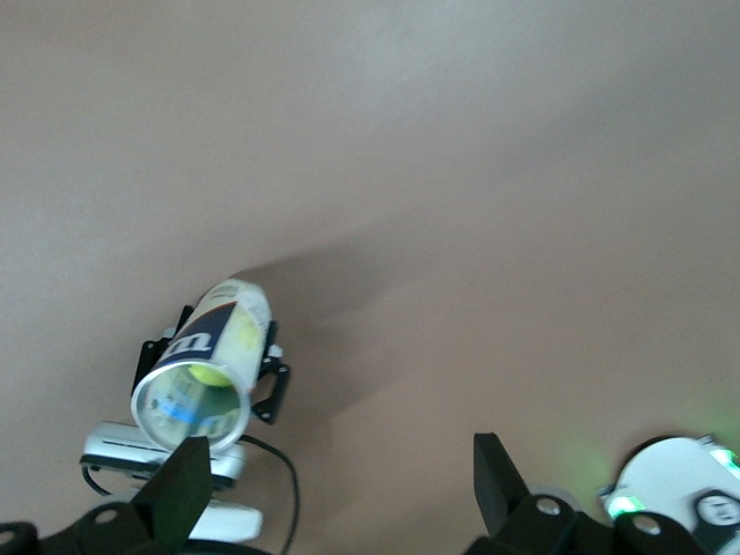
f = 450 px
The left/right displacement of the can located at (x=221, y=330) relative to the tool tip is 0.11 m to the left.
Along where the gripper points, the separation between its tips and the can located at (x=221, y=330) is 0.19 m.
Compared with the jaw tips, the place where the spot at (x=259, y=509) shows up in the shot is lower.
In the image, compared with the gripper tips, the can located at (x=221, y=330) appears higher.
